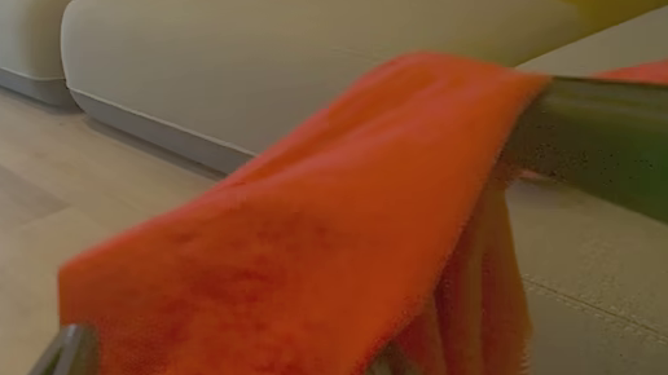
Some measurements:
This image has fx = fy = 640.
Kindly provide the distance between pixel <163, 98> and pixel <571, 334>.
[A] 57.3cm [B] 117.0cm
B
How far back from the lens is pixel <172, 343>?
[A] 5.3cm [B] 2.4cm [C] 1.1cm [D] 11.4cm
D
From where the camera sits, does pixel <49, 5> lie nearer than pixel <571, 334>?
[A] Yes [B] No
B
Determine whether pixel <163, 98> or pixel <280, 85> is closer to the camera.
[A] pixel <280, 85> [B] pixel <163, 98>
A
